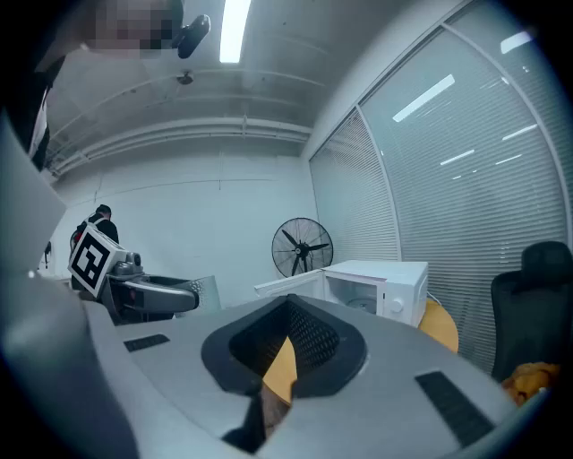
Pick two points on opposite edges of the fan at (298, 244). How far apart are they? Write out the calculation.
True size ~ 70.7 cm
Endpoints: (272, 252), (329, 237)
Size in pixels = sqrt((329 - 272)**2 + (252 - 237)**2) = 59 px
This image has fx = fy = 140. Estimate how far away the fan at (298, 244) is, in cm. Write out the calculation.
Distance = focal length * true size / size in pixels = 140 * 70.7 / 59 = 167.8 cm
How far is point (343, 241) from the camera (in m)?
1.410
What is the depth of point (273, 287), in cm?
50.5
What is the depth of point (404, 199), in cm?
76.1
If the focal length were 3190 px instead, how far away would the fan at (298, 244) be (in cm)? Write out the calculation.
Distance = focal length * true size / size in pixels = 3190 * 70.7 / 59 = 3822.6 cm
